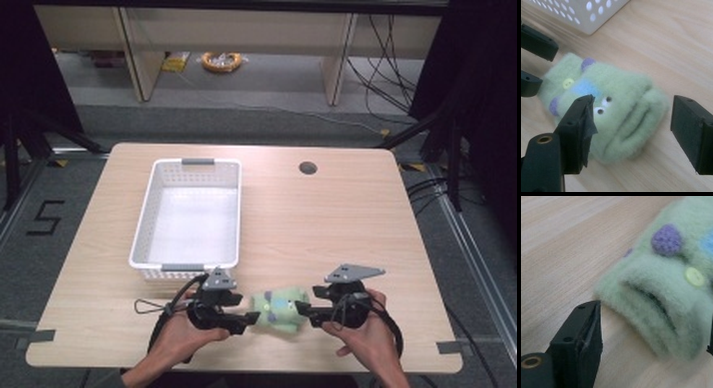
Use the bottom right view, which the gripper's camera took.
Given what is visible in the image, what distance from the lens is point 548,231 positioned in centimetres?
16.5

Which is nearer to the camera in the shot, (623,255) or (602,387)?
(602,387)

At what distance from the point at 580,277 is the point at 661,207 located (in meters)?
0.097

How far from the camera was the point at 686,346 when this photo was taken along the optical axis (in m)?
0.101

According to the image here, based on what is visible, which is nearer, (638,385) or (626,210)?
(638,385)

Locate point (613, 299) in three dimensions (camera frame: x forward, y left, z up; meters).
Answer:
(0.134, 0.002, -0.004)

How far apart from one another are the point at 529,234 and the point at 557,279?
3.8 centimetres

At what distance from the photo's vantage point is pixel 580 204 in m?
0.182

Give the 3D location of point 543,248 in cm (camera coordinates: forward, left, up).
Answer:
(15.7, 4.6, 2.7)

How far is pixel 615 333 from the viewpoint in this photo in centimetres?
13.6

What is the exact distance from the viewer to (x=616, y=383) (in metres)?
0.123

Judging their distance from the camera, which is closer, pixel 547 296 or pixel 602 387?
pixel 602 387

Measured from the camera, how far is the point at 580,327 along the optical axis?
7.6 cm

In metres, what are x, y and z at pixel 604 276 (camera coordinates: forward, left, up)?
(0.153, 0.008, 0.010)

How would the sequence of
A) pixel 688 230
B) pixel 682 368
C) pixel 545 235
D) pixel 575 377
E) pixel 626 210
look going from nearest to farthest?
pixel 575 377 → pixel 688 230 → pixel 682 368 → pixel 545 235 → pixel 626 210

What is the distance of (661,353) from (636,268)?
57mm

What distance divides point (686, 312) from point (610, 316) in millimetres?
57

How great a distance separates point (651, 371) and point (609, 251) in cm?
8.4

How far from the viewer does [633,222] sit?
18.3 cm

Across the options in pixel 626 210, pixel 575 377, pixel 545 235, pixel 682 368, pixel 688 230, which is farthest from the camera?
pixel 626 210

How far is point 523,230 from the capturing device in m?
0.161

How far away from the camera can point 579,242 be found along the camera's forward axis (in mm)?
164

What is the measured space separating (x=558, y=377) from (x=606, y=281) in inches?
3.34
